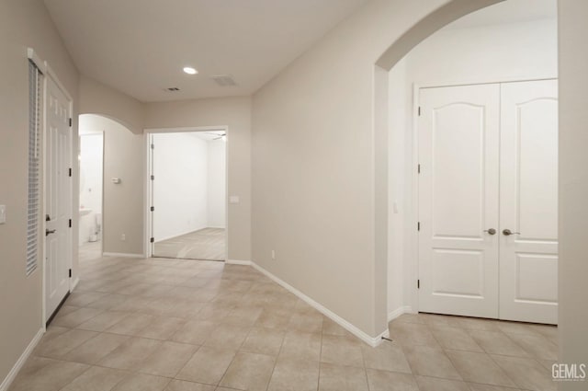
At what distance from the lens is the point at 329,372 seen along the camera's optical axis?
6.16 feet

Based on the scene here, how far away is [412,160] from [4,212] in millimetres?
3413

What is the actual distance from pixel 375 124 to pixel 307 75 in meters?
1.33

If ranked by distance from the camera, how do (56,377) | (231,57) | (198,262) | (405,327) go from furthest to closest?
(198,262), (231,57), (405,327), (56,377)

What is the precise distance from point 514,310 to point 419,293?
2.94 feet

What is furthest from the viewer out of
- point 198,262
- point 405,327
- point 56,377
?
point 198,262

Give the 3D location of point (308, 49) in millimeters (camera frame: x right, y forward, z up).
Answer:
(170, 3080, 1746)

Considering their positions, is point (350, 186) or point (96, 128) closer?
point (350, 186)

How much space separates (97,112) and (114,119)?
352mm

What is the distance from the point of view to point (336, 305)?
8.57ft

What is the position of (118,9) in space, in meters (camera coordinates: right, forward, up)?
(-1.65, 2.42, 1.74)

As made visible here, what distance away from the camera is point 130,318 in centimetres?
265

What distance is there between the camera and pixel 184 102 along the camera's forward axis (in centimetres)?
487

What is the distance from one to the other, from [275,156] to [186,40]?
69.4 inches

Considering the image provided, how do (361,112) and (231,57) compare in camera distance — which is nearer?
(361,112)

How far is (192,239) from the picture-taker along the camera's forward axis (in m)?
6.93

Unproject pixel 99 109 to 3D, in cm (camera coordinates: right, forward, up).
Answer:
(-305, 404, 135)

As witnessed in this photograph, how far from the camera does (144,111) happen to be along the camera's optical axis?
16.4 feet

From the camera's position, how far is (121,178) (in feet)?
16.7

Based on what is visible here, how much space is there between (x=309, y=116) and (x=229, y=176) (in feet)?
7.37

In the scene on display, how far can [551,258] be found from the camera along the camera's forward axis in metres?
2.57

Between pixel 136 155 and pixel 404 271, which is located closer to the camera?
pixel 404 271

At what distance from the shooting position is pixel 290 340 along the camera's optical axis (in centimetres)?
227
